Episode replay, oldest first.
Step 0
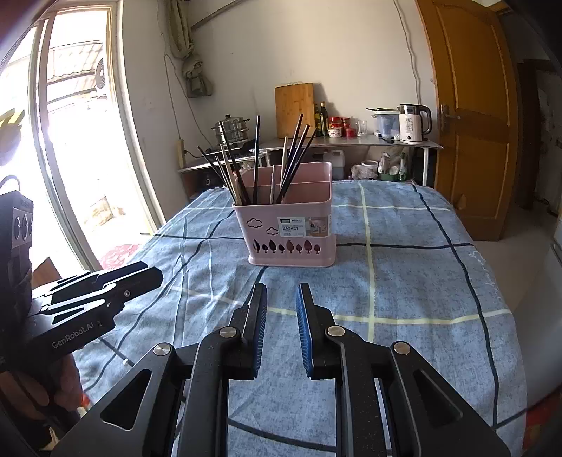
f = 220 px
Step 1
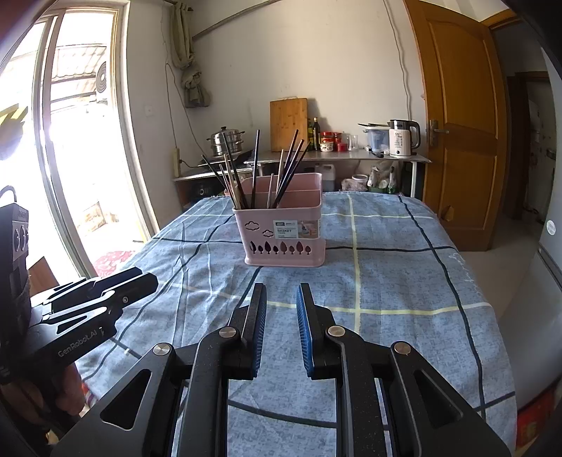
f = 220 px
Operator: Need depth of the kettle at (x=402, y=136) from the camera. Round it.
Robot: Depth: 40 inches.
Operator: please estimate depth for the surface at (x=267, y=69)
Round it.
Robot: About 55 inches from the camera.
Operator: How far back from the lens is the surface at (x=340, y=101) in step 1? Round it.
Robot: That's 55 inches.
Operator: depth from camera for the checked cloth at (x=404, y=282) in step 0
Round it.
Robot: 10 inches from the camera.
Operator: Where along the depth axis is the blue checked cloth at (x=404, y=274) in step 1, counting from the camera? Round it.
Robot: The depth is 12 inches.
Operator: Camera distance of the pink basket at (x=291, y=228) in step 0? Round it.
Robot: Close to 12 inches.
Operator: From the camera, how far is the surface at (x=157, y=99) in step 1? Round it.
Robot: 48 inches, roughly.
